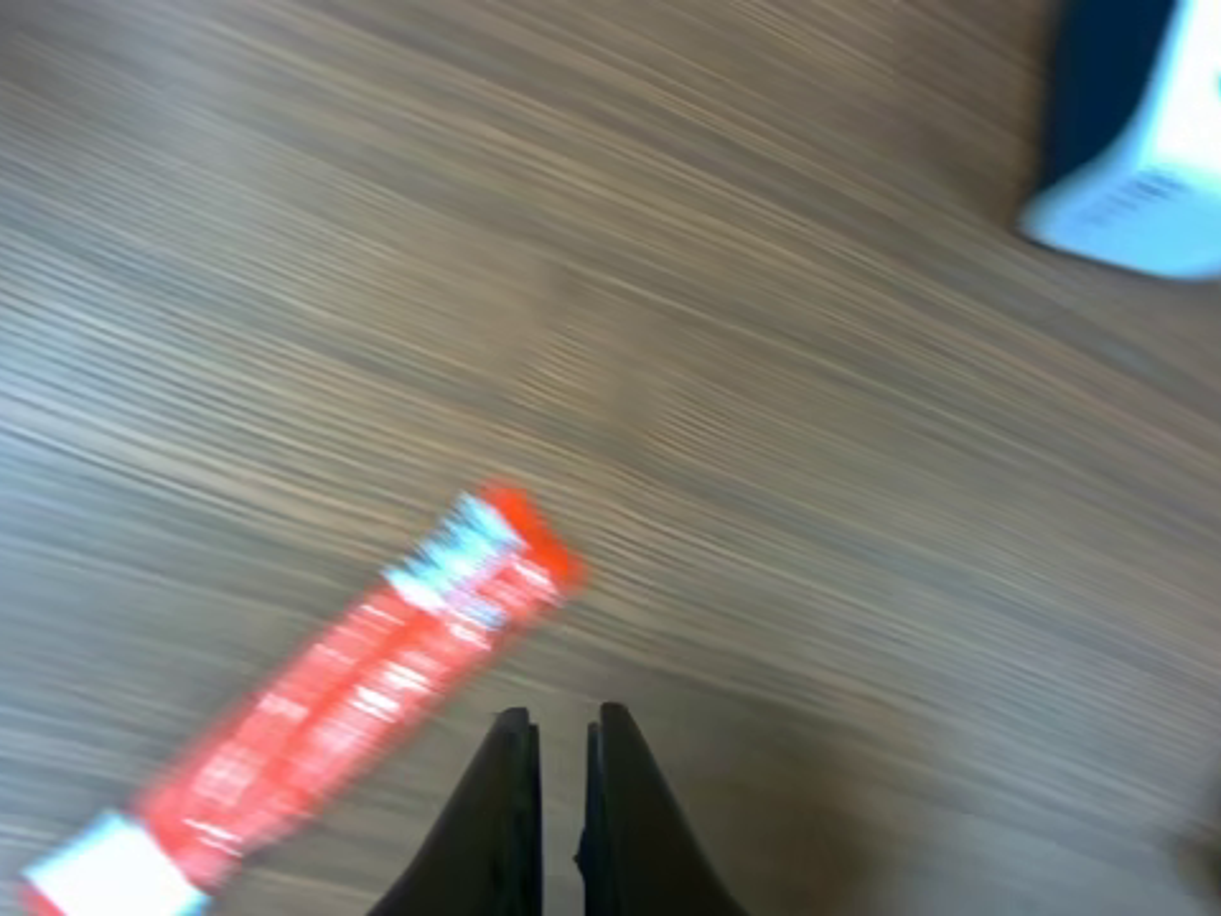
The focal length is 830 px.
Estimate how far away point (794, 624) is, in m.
0.261
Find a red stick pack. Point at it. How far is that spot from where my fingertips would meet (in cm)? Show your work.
Where the fingertips would meet: at (563, 752), depth ≈ 9.5 cm
Red stick pack: at (281, 754), depth ≈ 20.4 cm
Forward = object depth - fingertip depth = 20.4 - 9.5 = 10.9 cm
Right of the fingertips ≈ -7.1 cm
Down from the fingertips ≈ 3.9 cm
Distance = sqrt(forward^2 + right^2 + down^2) = sqrt(10.9^2 + (-7.1)^2 + 3.9^2) = 13.6 cm
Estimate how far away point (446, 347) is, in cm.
23.7
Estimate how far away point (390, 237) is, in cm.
23.5
